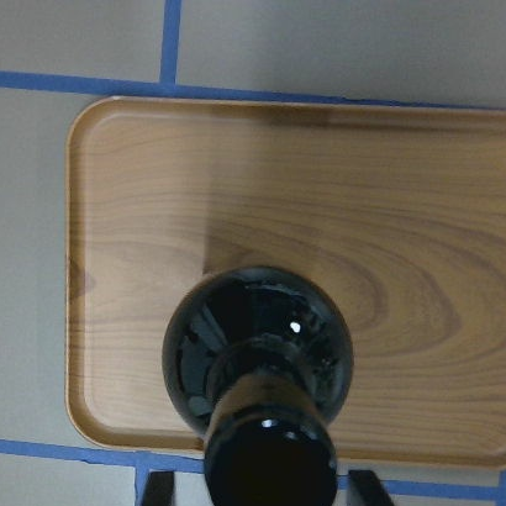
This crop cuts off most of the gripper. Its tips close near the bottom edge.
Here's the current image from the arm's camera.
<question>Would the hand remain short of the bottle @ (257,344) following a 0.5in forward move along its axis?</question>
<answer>Yes</answer>
